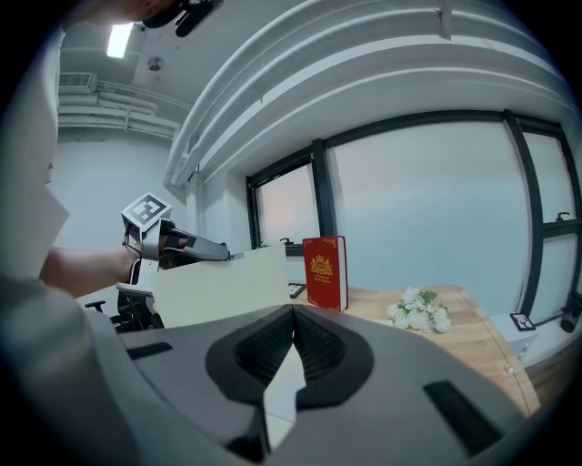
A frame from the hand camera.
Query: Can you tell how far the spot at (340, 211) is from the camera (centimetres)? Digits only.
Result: 102.7
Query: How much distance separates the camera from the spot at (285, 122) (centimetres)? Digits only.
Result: 87.4
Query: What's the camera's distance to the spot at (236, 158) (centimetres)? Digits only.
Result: 122.1
